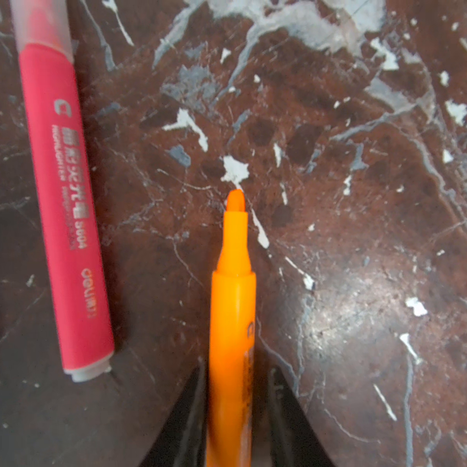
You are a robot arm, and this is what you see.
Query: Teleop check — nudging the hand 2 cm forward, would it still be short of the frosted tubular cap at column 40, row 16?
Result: Yes
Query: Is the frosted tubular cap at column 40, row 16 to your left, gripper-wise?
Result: Yes
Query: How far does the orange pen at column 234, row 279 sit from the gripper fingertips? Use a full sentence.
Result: The distance from the fingertips to the orange pen at column 234, row 279 is 0.041 m.
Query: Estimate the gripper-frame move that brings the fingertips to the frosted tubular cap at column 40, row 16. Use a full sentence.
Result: The TCP reaches the frosted tubular cap at column 40, row 16 after a tool-frame translation of 0.062 m left, 0.108 m up and 0.040 m forward.
